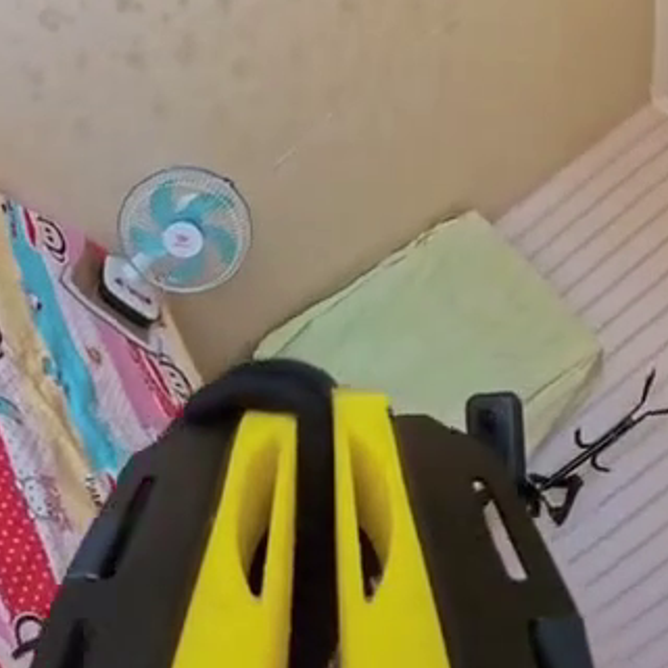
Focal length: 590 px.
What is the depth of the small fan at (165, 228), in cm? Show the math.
Physical span ≈ 37.9 cm
Edge pixels: (142, 181), (196, 292)
Apparent span = sqrt((196 - 142)^2 + (292 - 181)^2) = 123 px
Distance from the camera = focal length * physical span / apparent span = 590 * 37.9 / 123 = 181.8 cm
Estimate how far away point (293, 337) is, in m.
2.875
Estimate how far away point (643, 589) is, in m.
2.456
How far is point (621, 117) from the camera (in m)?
2.997
